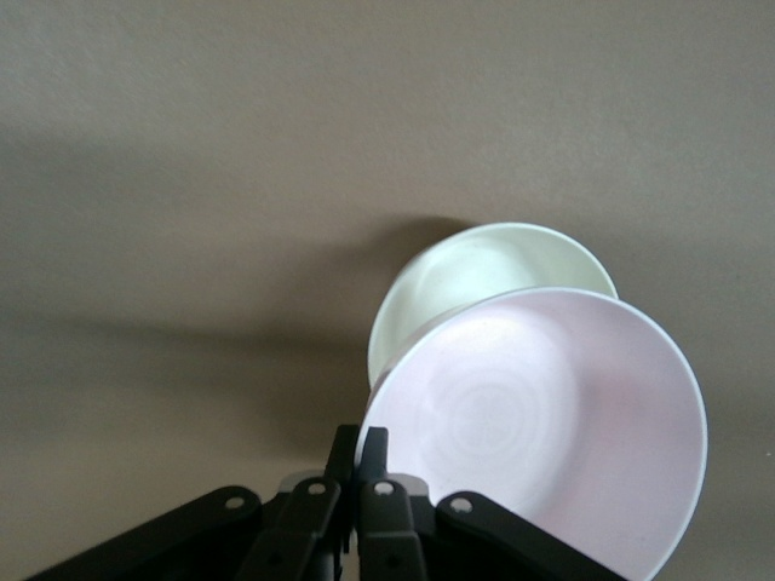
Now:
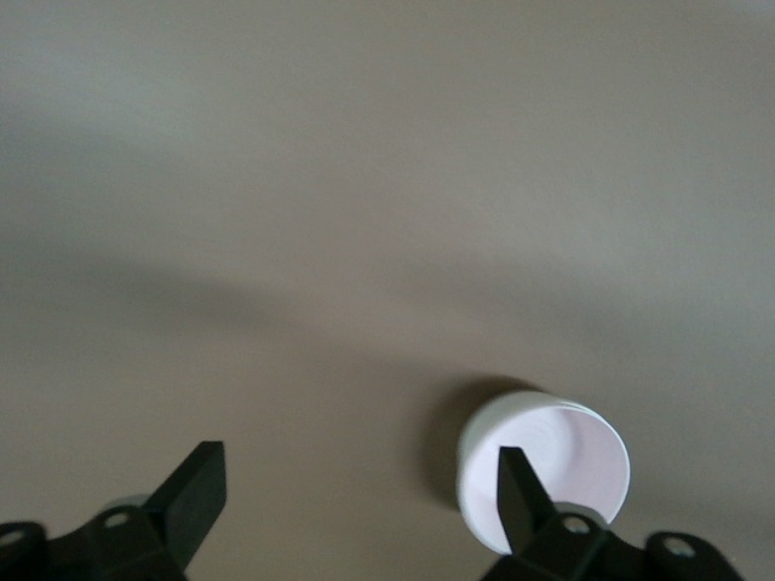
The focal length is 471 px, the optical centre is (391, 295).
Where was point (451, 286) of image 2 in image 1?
[329, 85]
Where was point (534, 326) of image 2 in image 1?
[469, 139]
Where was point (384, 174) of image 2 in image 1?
out of view
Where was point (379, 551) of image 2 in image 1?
hidden
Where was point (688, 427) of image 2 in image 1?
[710, 276]
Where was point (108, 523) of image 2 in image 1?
on the gripper
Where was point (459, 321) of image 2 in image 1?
[352, 143]
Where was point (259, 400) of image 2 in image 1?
[65, 301]
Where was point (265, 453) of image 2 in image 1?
[95, 380]
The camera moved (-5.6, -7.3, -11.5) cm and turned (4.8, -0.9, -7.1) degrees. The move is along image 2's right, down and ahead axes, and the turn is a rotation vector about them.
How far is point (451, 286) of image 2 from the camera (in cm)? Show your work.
Match in image 1: (329, 85)
Lens distortion: small
Corrected for the turn = (329, 85) rotated by (-4.8, 0.9, 7.1) degrees = (362, 126)
Parallax in y = 126 - 286 = -160 px
Pixels from centre = 126 - 295 = -169 px
Depth = (focal length * move down - pixels from centre * move ahead) / parallax = (471 * (-7.3) - (-169) * (-11.5)) / (-160) = (-3438.3 - 1943.5) / (-160) = -5381.8 / (-160) = 33.6 cm
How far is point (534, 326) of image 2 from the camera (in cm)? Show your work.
Match in image 1: (469, 139)
Lens distortion: small
Corrected for the turn = (469, 139) rotated by (-4.8, 0.9, 7.1) degrees = (491, 192)
Parallax in y = 192 - 326 = -134 px
Pixels from centre = 192 - 295 = -103 px
Depth = (focal length * move down - pixels from centre * move ahead) / parallax = (471 * (-7.3) - (-103) * (-11.5)) / (-134) = (-3438.3 - 1184.5) / (-134) = -4622.8 / (-134) = 34.5 cm
